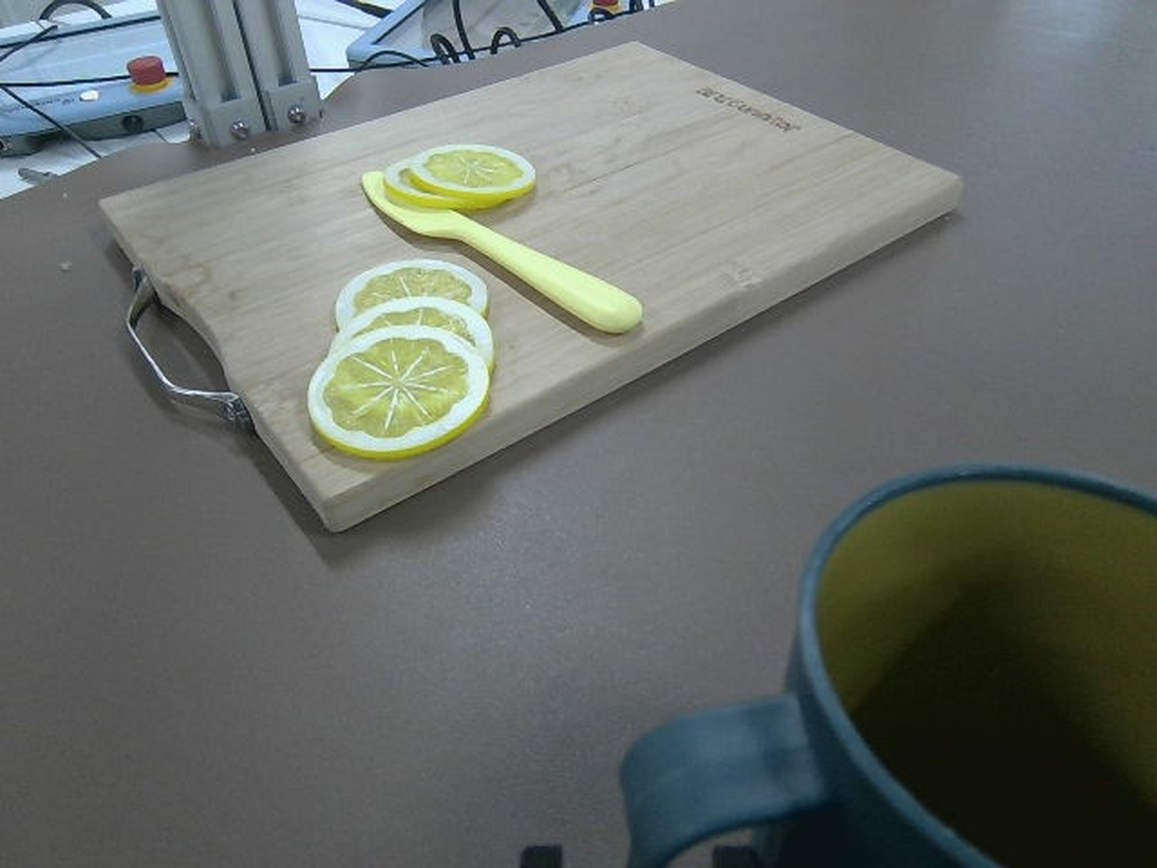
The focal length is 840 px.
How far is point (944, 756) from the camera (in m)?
0.175
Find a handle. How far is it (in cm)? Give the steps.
Pixel: (713, 773)
Endpoints: (625, 809), (808, 740)
Apparent size = √((808 - 625)² + (809 - 740)²) = 196 px
Actual size ≈ 2.8 cm
Depth = focal length · actual size / apparent size = 840 · 2.8 / 196 = 12.0 cm
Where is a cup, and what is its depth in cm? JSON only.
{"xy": [966, 713], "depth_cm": 16.7}
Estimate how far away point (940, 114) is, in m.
0.481
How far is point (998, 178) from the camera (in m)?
0.426
